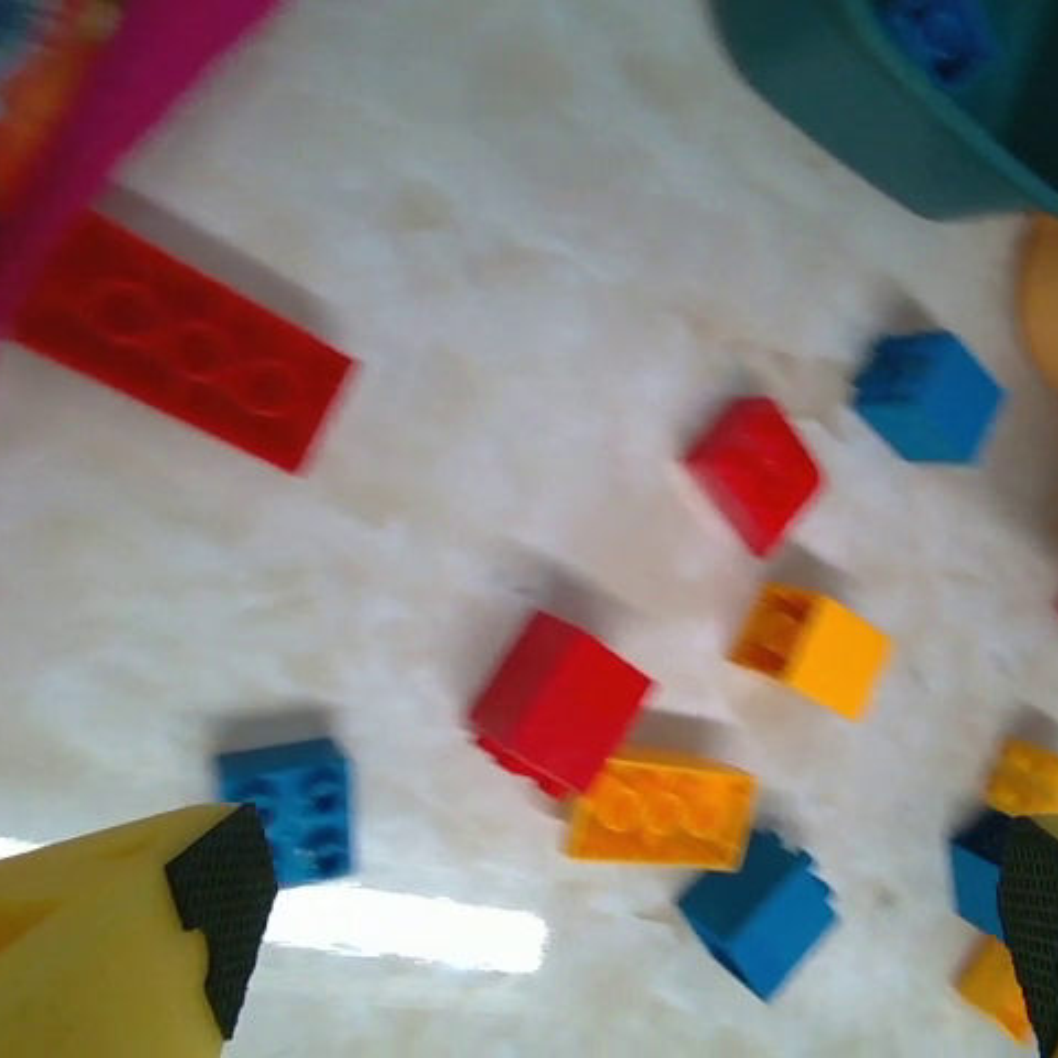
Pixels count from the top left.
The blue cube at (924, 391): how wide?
4.8 centimeters
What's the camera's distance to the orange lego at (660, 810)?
27.2 centimeters
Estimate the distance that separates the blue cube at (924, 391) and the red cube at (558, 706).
16.3 centimeters
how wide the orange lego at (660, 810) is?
3.5 centimeters
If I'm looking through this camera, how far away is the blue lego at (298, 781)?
21.3 centimeters
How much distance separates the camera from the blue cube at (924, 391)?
29.3 centimeters
